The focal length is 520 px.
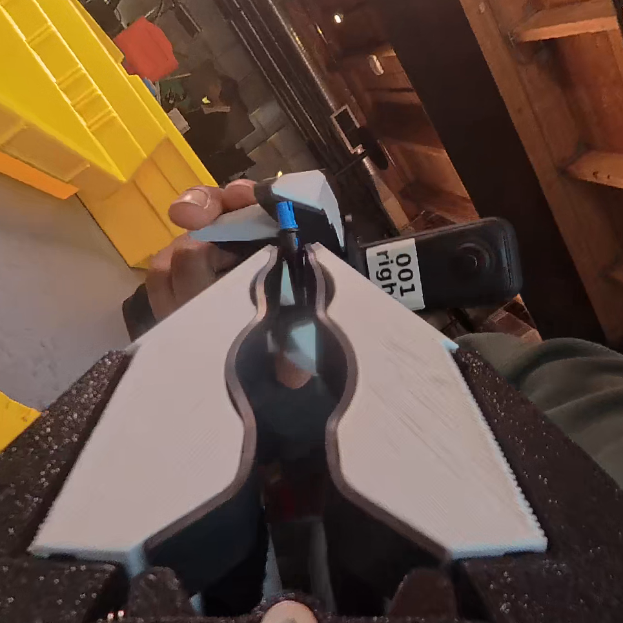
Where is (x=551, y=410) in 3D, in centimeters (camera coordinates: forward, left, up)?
(36.8, -16.8, -6.9)

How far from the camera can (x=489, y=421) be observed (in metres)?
0.08

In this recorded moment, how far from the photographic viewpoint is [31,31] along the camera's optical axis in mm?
438

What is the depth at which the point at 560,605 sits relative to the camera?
59 mm

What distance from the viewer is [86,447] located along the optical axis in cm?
7.7

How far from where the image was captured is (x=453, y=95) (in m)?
4.14

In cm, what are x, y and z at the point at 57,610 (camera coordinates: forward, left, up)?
(5.7, 2.8, -3.3)

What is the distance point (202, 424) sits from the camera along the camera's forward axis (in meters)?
0.08

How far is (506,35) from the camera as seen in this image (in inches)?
153.74

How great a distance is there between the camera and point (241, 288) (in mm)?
113

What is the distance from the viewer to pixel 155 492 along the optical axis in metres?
0.07
